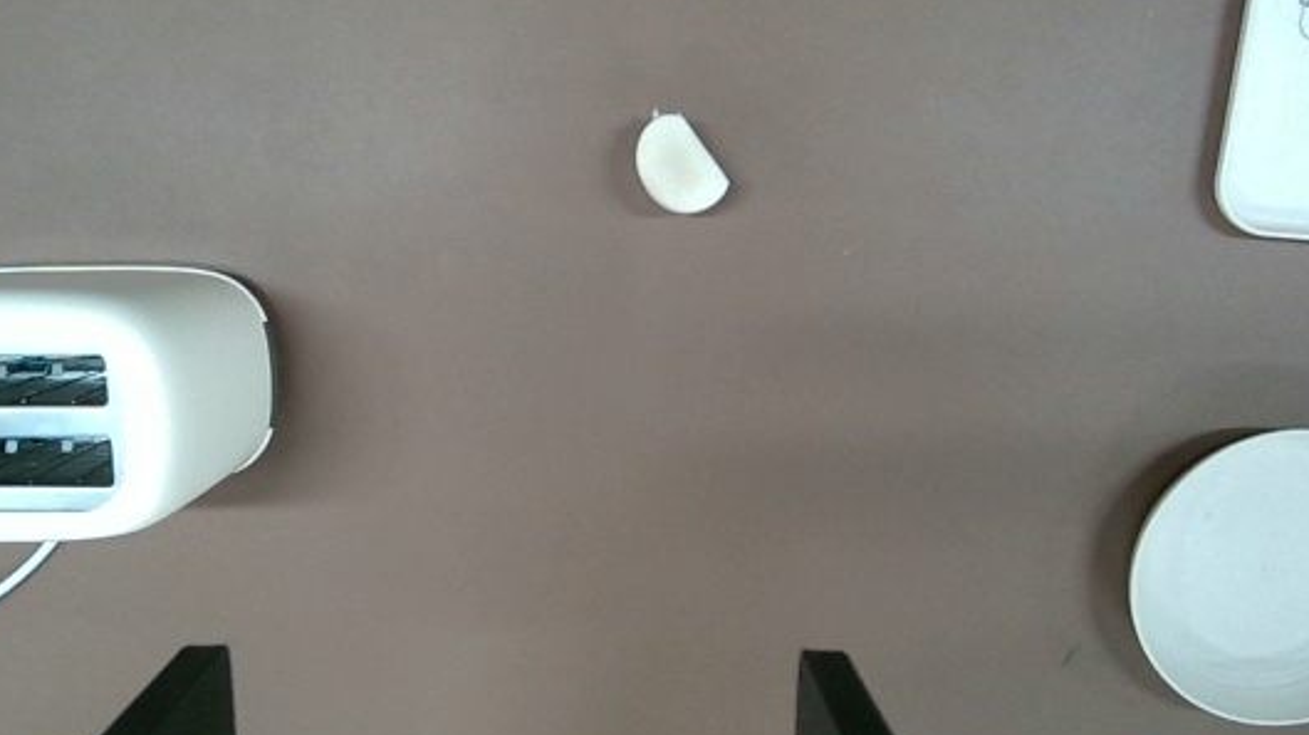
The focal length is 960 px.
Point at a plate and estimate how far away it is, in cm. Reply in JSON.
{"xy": [1245, 558], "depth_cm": 62.6}
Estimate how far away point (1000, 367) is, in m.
0.621
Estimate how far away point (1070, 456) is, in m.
0.628
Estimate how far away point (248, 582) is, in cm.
65.5
